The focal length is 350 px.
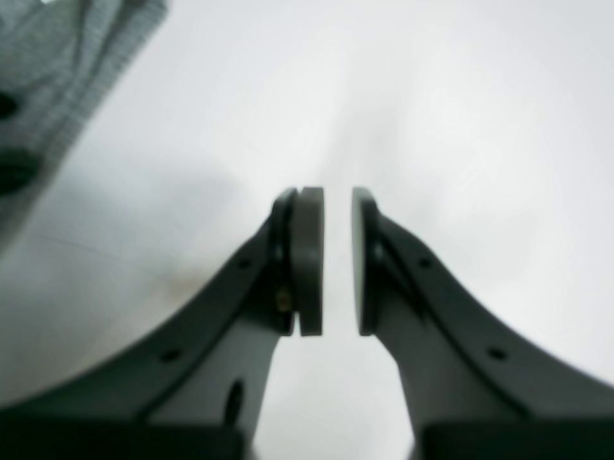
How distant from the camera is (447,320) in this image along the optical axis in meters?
0.062

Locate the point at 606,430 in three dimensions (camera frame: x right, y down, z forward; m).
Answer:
(0.034, 0.023, 0.037)

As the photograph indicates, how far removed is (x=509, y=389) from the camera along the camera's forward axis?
0.156 ft

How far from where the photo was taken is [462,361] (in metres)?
0.055

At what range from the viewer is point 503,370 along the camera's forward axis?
51mm

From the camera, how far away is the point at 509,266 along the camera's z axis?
0.213 m

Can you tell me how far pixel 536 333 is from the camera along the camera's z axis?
208 millimetres

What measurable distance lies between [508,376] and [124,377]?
0.188ft

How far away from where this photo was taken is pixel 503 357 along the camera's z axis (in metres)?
0.054

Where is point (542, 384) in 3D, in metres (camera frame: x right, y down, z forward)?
(0.034, 0.023, 0.048)

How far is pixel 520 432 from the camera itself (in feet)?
0.123

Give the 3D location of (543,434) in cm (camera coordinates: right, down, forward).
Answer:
(2.6, 2.3, 3.7)

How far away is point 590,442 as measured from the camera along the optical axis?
1.41 inches
